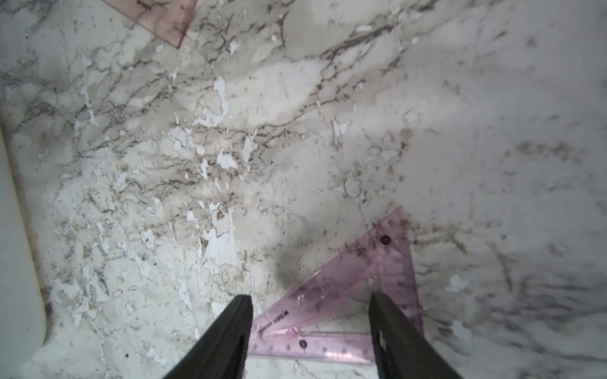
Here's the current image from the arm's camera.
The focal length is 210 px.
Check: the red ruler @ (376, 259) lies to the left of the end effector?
nope
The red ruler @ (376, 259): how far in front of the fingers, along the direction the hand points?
0.4 inches
